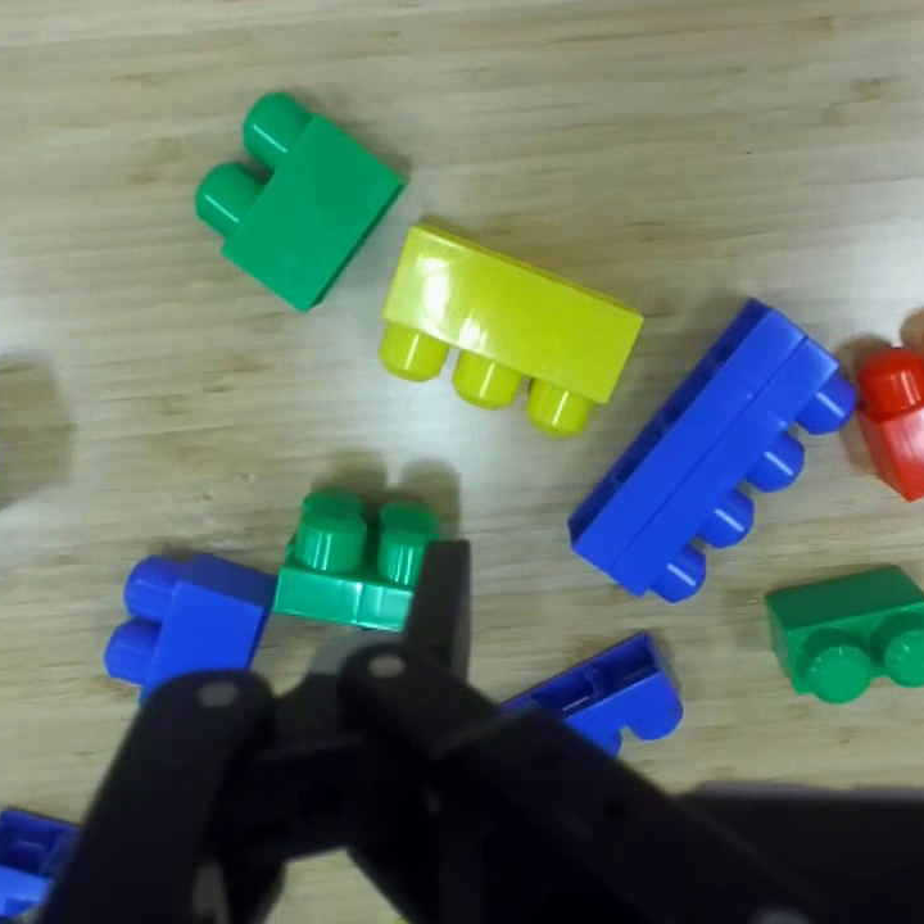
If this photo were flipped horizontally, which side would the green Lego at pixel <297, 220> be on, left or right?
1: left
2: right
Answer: 2
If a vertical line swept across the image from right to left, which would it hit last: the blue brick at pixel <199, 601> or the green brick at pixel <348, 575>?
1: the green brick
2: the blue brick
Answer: 2
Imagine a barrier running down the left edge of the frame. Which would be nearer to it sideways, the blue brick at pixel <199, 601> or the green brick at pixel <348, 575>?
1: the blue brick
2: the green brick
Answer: 1
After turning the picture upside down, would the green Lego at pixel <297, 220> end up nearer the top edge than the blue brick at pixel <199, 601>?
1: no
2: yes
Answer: 1
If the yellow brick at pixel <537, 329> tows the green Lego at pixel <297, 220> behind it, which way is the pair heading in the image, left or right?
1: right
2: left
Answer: 1
